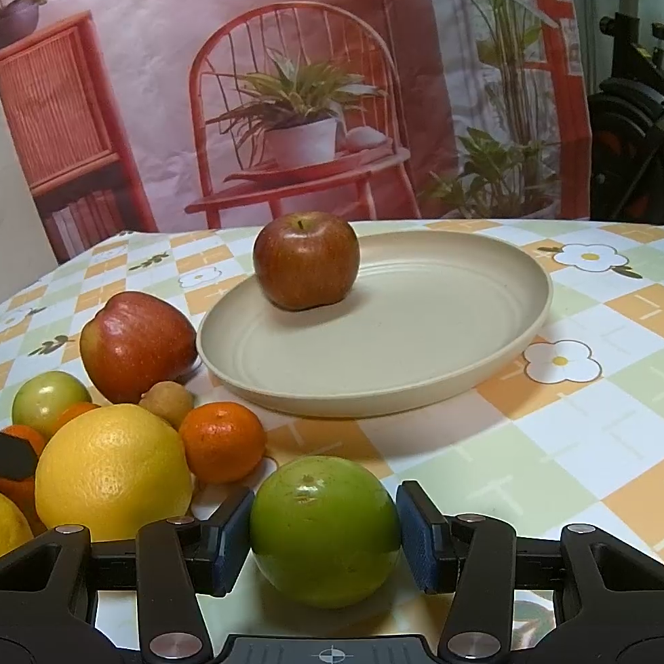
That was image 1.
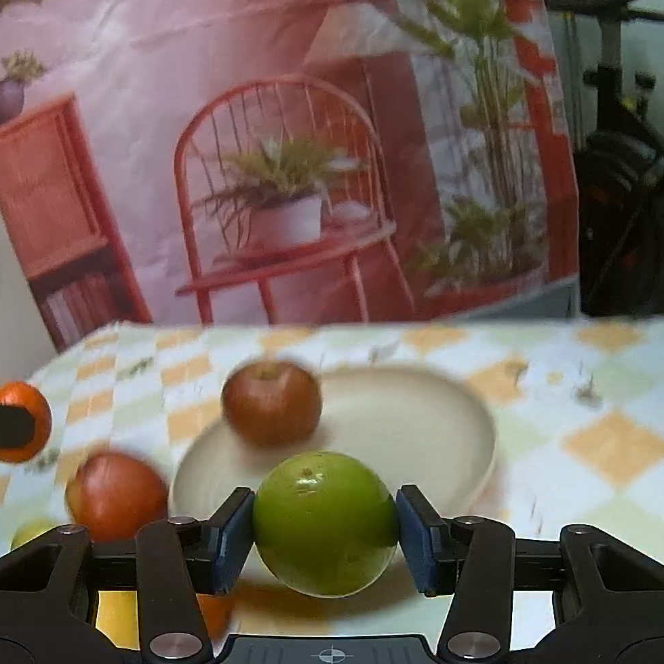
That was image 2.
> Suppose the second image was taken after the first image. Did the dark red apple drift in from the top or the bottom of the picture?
the top
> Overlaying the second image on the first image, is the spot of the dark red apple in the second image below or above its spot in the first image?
below
